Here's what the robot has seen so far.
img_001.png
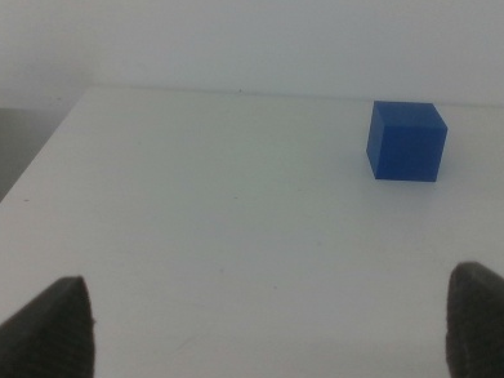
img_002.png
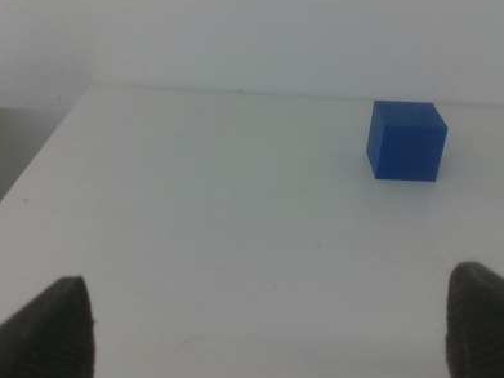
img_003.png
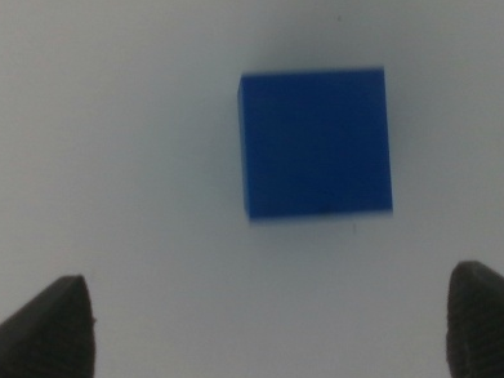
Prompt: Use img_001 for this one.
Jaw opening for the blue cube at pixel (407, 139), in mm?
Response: 63

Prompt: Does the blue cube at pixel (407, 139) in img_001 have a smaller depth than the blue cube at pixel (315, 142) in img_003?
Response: no

